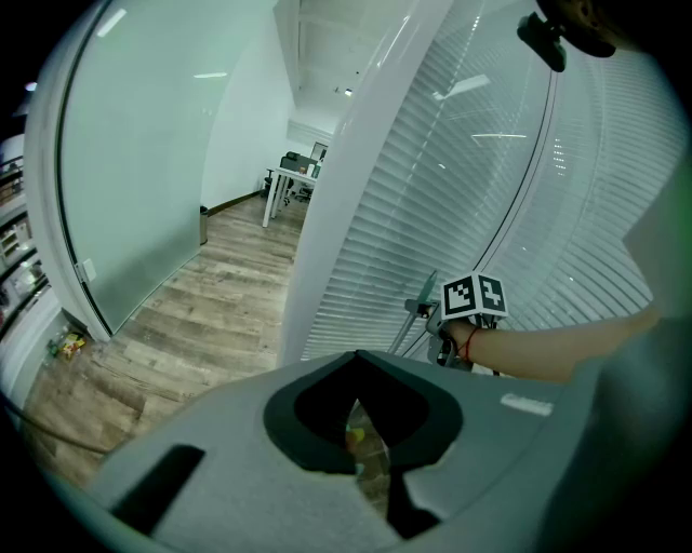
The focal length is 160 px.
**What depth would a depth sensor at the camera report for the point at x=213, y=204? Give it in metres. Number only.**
1.610

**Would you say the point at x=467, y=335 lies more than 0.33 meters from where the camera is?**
no

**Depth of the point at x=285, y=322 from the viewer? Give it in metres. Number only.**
0.363

